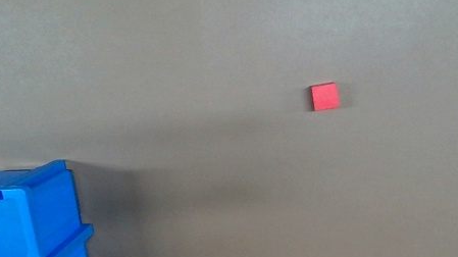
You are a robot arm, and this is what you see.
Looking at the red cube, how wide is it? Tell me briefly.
3.6 cm or so.
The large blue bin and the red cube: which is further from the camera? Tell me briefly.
the large blue bin
